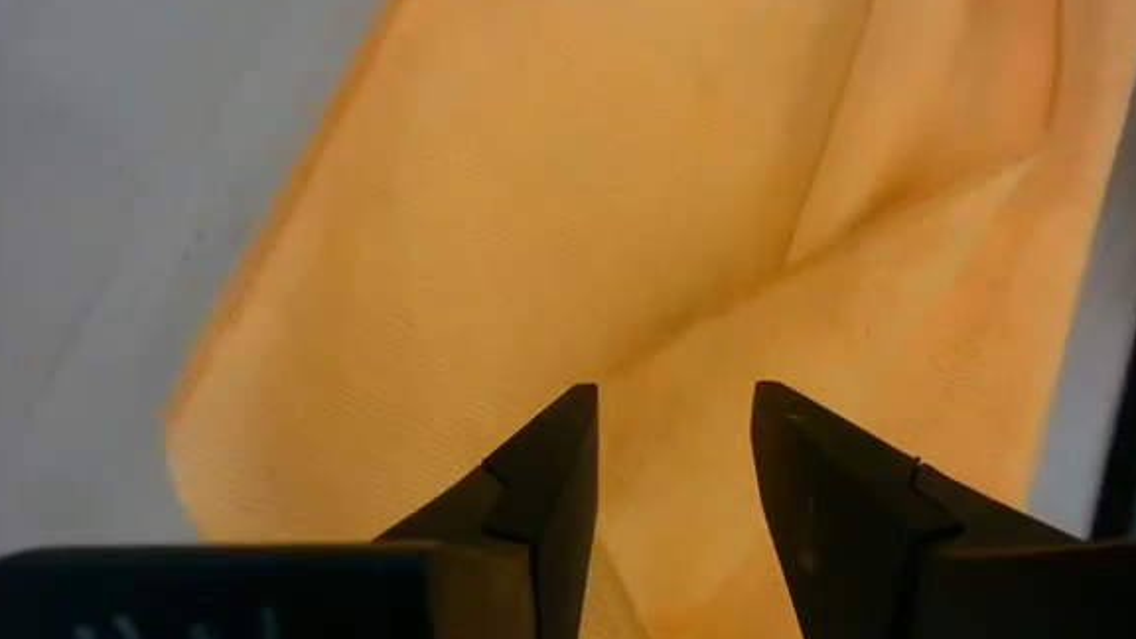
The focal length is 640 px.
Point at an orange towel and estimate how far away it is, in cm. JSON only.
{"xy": [697, 170], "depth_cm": 18.9}
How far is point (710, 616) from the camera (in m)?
0.169
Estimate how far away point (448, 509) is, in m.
0.064
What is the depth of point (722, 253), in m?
0.186
